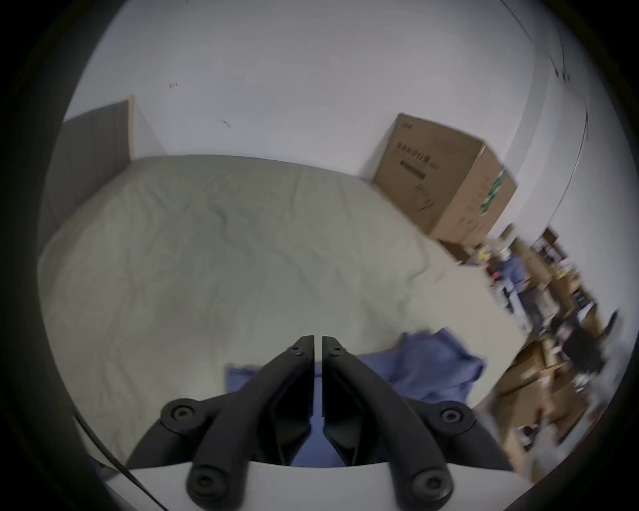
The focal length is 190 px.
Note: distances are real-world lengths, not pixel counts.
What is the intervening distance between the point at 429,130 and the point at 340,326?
3.207ft

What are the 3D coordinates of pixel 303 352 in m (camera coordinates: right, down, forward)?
(-0.009, 0.049, 0.088)

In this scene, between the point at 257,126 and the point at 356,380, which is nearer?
the point at 356,380

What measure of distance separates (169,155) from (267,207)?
0.81m

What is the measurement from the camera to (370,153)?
102.7cm

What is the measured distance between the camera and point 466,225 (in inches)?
28.82

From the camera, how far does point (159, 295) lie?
10.08 inches

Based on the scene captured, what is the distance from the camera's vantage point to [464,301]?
48.4 centimetres

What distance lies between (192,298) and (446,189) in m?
0.92

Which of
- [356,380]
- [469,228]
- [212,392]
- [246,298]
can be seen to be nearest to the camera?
[356,380]

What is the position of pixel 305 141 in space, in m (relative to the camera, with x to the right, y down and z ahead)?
(-0.080, -0.624, 0.909)

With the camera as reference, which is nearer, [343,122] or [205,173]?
[205,173]

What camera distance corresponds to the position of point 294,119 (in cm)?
80.7

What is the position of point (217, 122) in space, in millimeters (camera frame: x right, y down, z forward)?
(-522, -680, 712)

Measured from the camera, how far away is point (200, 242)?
0.38 m

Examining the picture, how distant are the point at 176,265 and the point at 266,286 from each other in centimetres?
19.6

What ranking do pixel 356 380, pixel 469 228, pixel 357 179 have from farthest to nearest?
1. pixel 357 179
2. pixel 469 228
3. pixel 356 380

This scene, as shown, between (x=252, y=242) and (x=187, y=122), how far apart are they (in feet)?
2.86

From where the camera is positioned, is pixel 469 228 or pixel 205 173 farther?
pixel 469 228

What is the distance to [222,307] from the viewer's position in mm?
289

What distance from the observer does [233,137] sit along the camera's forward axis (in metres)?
0.79

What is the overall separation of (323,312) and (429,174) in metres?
0.80

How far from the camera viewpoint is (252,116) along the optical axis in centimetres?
74.4
